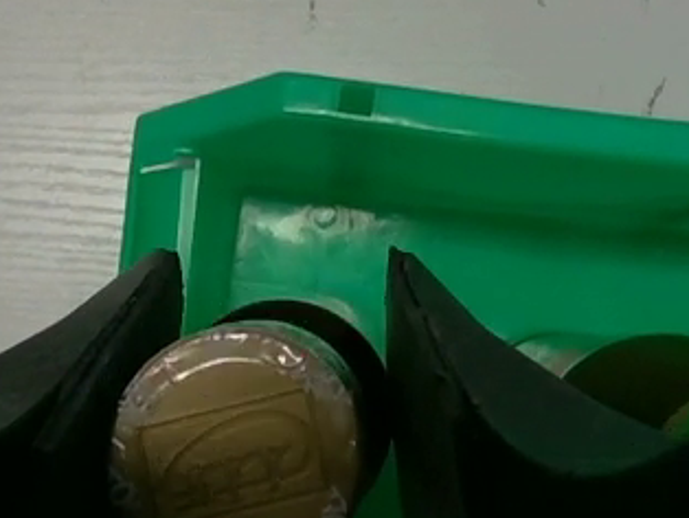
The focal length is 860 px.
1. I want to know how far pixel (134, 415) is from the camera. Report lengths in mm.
~95 millimetres
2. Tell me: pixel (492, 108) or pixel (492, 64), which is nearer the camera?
Pixel (492, 108)
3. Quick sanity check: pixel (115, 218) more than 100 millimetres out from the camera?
Yes
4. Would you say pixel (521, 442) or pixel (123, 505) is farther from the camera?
Pixel (123, 505)
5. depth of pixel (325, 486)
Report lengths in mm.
~95 millimetres
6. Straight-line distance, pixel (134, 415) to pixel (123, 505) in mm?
~9 millimetres
